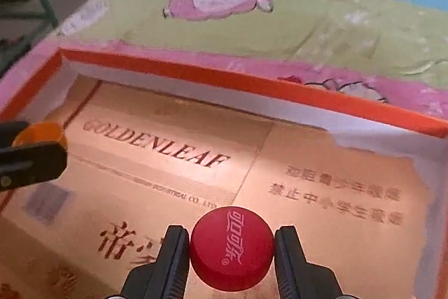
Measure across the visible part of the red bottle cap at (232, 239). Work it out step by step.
True size ≈ 3.0 cm
Edge pixels: (232, 205), (232, 292)
Size in pixels = 292 − 205 = 87 px
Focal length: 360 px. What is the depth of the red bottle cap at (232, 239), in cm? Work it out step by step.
Depth = focal length × true size / size in pixels = 360 × 3.0 / 87 = 12.4 cm
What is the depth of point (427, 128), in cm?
17.7
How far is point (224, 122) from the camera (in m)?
0.230
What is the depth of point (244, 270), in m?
0.112
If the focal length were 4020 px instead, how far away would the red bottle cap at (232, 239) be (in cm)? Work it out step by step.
Depth = focal length × true size / size in pixels = 4020 × 3.0 / 87 = 138.6 cm
